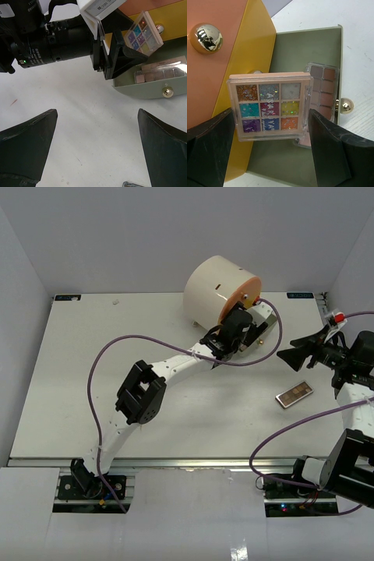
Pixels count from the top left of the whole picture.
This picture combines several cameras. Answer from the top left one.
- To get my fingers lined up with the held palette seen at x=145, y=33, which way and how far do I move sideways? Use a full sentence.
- Seen from the wrist camera, the held palette seen at x=145, y=33 is offset from the fingertips by 0.078 m to the right.
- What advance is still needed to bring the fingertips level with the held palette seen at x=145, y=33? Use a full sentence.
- Depth-wise, along the approach, the held palette seen at x=145, y=33 lies in front of the fingers by 0.174 m.
